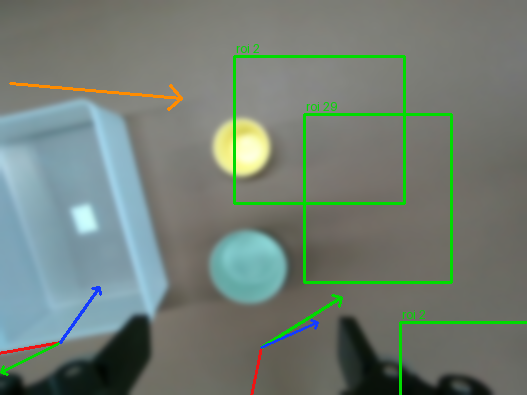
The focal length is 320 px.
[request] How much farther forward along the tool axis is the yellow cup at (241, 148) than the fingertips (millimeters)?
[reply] around 353 mm
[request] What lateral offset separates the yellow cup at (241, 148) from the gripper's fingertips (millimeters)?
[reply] 30 mm left
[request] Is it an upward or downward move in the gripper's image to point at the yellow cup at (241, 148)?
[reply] up
